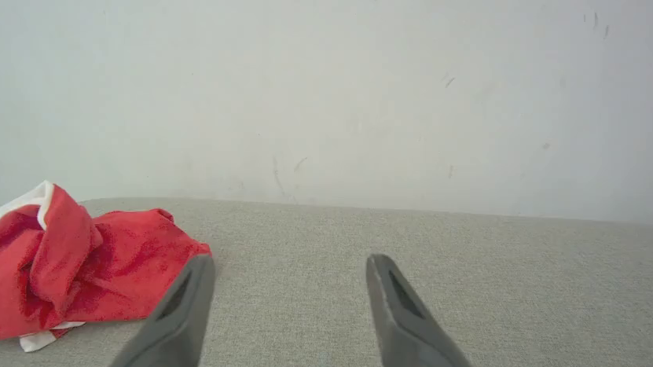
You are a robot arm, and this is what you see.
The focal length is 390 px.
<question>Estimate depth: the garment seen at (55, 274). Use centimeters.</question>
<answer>23.9</answer>
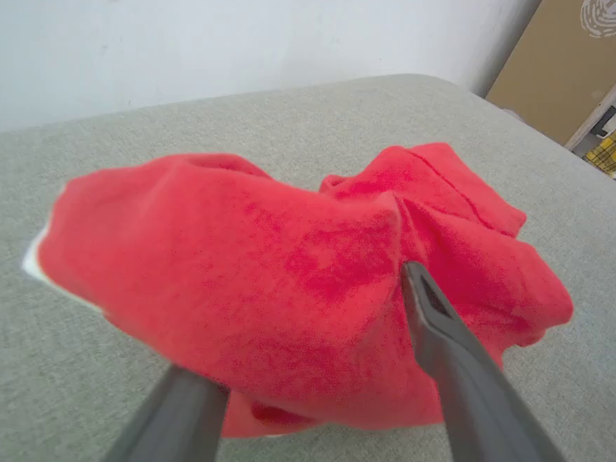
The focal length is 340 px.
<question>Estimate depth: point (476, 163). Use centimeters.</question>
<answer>33.7</answer>
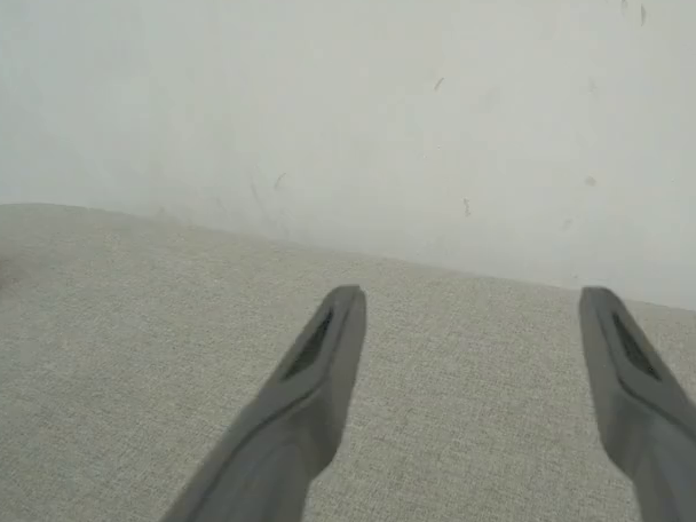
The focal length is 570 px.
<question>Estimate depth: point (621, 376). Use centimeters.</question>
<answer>8.1</answer>
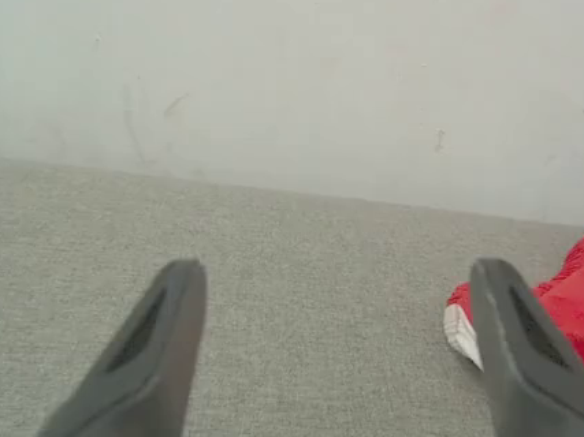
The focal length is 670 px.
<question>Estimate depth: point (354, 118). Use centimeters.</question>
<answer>57.6</answer>
